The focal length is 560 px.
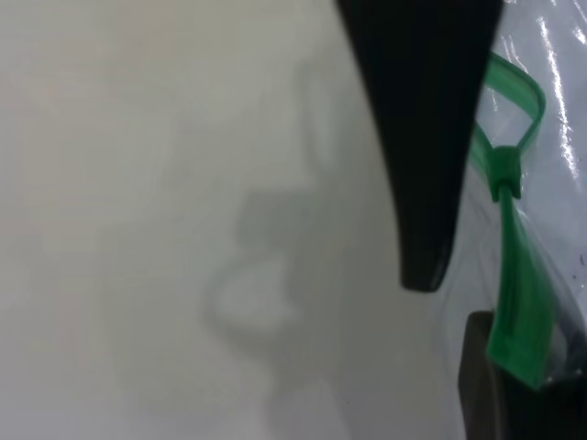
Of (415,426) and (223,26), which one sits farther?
(223,26)

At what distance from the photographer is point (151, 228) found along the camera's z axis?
0.897ft

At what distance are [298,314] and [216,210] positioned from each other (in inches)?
2.57

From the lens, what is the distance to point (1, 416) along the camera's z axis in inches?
9.86

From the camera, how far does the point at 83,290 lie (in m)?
0.266

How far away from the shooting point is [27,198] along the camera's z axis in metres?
0.283

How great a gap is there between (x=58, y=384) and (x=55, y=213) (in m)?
0.083

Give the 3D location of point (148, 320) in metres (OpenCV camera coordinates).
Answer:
(-0.070, 0.043, 0.260)

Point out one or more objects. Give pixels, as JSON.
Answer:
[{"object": "bag", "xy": [523, 354]}, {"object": "slider", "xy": [502, 170]}]

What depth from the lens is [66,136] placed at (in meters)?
0.292

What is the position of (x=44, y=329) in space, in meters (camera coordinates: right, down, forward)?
(-0.118, 0.048, 0.262)

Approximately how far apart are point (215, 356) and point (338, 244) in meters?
0.076

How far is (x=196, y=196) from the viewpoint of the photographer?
10.90 inches

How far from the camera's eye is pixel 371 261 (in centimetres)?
25.9

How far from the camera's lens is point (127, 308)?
262mm

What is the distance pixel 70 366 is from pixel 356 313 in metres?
0.131
